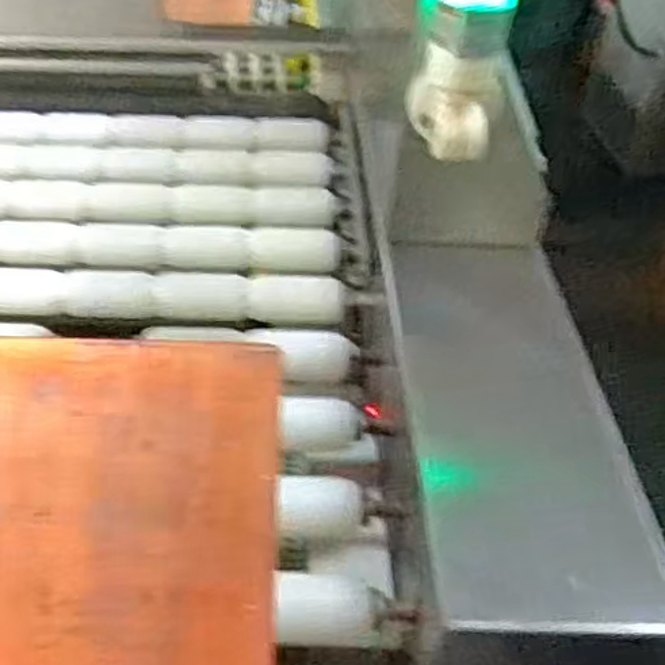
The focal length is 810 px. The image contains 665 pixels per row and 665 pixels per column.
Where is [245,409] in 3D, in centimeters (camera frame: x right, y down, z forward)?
(-4.1, 3.6, 37.5)

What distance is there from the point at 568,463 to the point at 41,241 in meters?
0.564

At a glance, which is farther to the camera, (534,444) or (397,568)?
(397,568)

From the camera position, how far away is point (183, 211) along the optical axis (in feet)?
2.825

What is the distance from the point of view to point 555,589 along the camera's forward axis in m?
0.558

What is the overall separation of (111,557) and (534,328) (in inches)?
15.17

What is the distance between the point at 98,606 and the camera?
381 millimetres

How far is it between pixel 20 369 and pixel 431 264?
417mm

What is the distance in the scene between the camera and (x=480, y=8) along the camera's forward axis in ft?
1.760

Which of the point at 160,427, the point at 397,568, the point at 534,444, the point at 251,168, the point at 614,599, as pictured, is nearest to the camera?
the point at 160,427

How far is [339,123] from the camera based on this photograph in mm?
987

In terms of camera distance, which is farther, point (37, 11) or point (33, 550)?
point (37, 11)

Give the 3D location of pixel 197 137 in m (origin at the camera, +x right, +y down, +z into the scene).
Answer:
(-0.164, -0.235, 0.960)

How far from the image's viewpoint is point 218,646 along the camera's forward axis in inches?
15.12

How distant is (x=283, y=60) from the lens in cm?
120.4

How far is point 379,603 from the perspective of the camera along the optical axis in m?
0.542

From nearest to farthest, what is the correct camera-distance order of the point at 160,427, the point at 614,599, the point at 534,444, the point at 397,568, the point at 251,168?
the point at 160,427 → the point at 614,599 → the point at 534,444 → the point at 397,568 → the point at 251,168

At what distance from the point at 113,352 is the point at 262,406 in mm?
74

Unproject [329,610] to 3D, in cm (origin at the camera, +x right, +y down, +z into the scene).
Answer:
(-0.2, 17.7, 52.0)

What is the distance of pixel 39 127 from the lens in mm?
960

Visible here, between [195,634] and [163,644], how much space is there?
0.017 meters

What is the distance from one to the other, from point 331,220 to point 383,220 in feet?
0.511
